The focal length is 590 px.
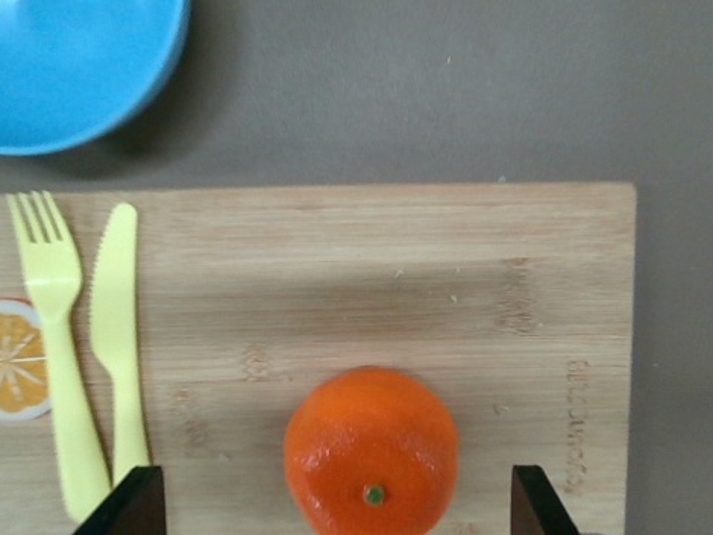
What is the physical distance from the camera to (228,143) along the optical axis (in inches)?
11.02

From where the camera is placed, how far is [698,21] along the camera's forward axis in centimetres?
26.8

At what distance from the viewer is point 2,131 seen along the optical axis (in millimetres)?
243

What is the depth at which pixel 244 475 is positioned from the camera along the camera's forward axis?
28.8cm

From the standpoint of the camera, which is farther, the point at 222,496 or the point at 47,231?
the point at 222,496

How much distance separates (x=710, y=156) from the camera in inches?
10.87

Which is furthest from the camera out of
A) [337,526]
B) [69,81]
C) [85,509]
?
[85,509]

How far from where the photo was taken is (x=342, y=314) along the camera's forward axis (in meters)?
0.277

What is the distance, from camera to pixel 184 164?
0.282 metres

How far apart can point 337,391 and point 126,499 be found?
124 mm

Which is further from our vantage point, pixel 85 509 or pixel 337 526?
pixel 85 509

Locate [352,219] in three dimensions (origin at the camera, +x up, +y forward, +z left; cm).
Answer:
(2.2, 27.1, 0.2)

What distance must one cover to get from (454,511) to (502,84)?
20.8 cm

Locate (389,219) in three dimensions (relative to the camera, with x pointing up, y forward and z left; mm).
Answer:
(22, 271, -15)

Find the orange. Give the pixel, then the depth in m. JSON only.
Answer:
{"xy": [372, 459], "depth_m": 0.229}

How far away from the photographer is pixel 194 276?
275mm

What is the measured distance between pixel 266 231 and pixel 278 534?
0.149 meters

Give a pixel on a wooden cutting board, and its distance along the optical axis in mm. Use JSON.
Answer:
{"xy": [493, 281], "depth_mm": 273}

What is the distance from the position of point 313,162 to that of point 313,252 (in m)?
0.043
